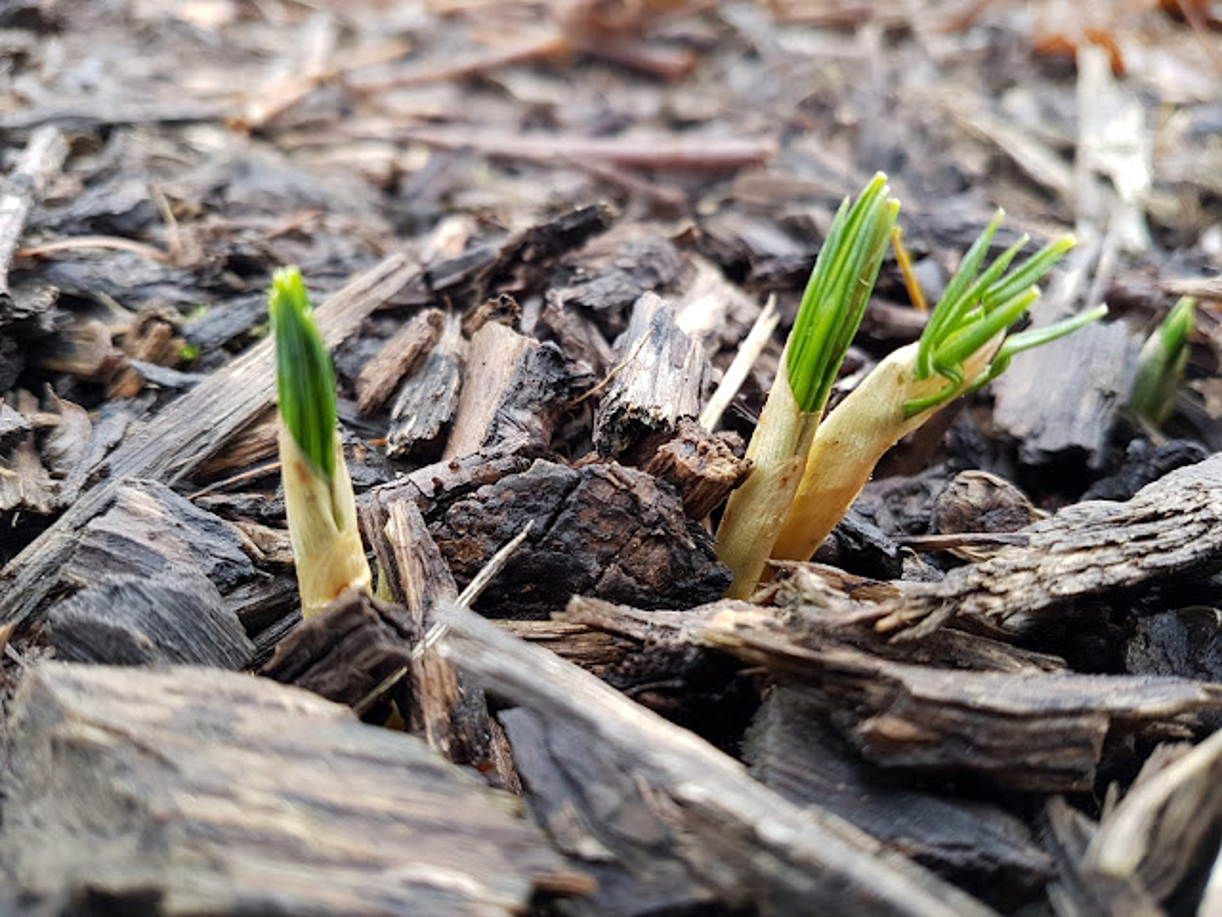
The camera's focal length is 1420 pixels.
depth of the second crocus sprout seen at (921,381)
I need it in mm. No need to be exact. 144
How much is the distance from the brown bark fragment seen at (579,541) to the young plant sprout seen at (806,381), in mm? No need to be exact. 28
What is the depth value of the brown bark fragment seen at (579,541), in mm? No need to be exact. 145
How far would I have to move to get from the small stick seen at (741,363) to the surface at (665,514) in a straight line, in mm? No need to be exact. 40
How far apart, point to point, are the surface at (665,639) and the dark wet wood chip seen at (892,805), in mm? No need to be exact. 26
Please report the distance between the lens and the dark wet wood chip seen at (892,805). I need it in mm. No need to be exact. 125
